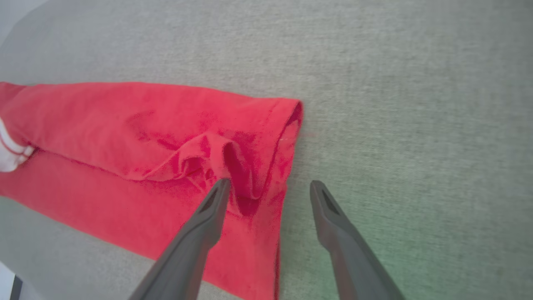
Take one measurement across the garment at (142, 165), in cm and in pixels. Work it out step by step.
Physical size: about 13.1 cm
Edges: (131, 251), (153, 83)
Apparent size = sqrt((153 - 131)^2 + (251 - 83)^2) = 169 px
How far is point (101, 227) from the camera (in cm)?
16.6
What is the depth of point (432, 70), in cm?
12.0
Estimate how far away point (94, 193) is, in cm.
17.1
